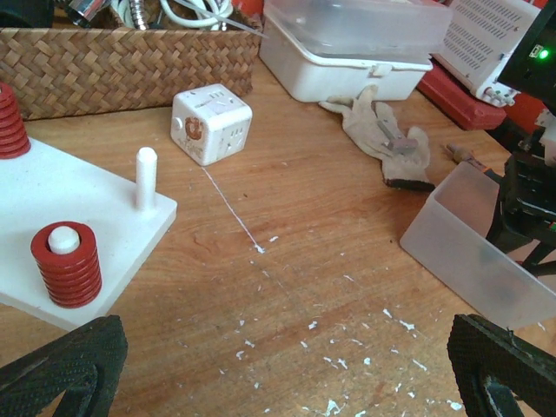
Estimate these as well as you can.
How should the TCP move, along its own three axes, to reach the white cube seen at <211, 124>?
6.9 centimeters to the left, 1.1 centimeters up and 23.8 centimeters forward

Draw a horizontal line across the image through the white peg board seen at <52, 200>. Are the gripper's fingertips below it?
yes

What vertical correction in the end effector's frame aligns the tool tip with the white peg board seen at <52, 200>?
2.9 centimeters down

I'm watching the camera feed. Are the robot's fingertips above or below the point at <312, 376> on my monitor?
above

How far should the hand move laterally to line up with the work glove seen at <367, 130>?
11.4 centimeters to the right

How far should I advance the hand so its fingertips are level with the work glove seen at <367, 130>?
41.3 centimeters

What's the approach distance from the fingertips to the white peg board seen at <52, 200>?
15.8 centimeters

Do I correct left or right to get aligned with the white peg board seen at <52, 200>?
left

